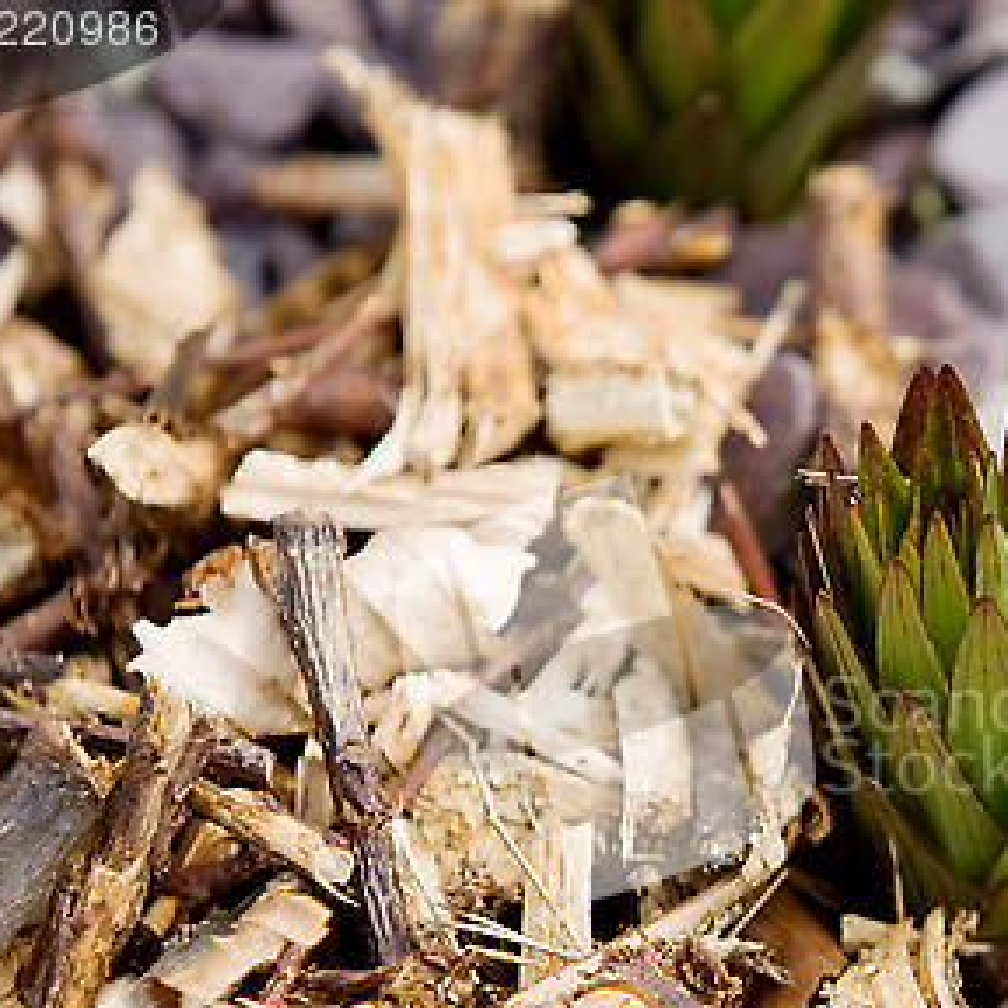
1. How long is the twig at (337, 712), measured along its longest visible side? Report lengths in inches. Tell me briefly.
Roughly 2.0 inches at its longest.
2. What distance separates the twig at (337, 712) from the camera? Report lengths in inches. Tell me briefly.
The depth is 10.7 inches.
